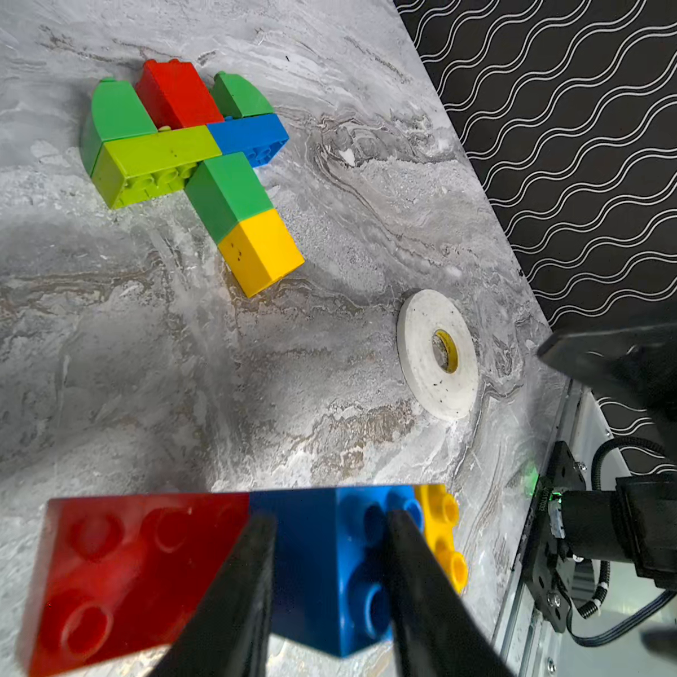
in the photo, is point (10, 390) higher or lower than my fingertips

Higher

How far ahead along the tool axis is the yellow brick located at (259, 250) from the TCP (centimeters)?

16 centimeters

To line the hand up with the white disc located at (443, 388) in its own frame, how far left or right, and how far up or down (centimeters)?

10 centimeters to the right and 12 centimeters down

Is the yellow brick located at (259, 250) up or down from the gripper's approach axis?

Up

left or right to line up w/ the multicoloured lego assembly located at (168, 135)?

Left

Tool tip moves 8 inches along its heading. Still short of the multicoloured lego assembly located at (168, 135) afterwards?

No

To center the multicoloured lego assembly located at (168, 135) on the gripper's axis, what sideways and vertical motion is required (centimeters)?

9 centimeters to the left and 8 centimeters up

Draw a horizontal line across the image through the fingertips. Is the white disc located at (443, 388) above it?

Yes

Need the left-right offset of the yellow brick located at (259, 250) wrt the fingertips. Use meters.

0.04 meters to the left

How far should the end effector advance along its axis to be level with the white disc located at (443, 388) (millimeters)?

219 millimeters

